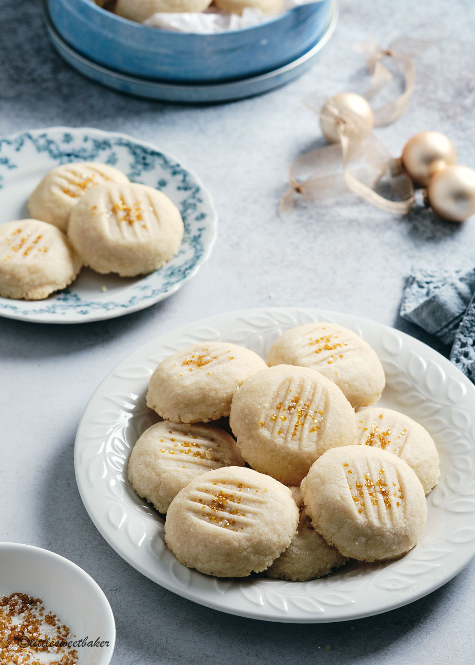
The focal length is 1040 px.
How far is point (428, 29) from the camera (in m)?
0.736
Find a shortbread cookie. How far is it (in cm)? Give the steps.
Position in the image: (230, 522)
Endpoints: (165, 535), (298, 510)
Span in the image = sqrt((298 - 165)**2 + (535 - 510)**2) = 135 px
True span ~ 5.2 cm
Depth = focal length * true span / span in the image = 1040 * 5.2 / 135 = 40.1 cm
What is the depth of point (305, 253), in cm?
56.9
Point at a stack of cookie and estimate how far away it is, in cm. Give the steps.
Position in the image: (283, 458)
Endpoints: (139, 439), (437, 479)
Span in the image = sqrt((437 - 139)**2 + (479 - 439)**2) = 301 px
True span ~ 12.2 cm
Depth = focal length * true span / span in the image = 1040 * 12.2 / 301 = 42.2 cm
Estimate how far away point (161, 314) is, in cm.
53.1
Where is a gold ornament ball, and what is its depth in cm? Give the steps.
Position in the image: (428, 155)
Endpoints: (406, 170), (449, 139)
Span in the image = sqrt((449 - 406)**2 + (170 - 139)**2) = 53 px
True span ~ 3.1 cm
Depth = focal length * true span / span in the image = 1040 * 3.1 / 53 = 60.8 cm
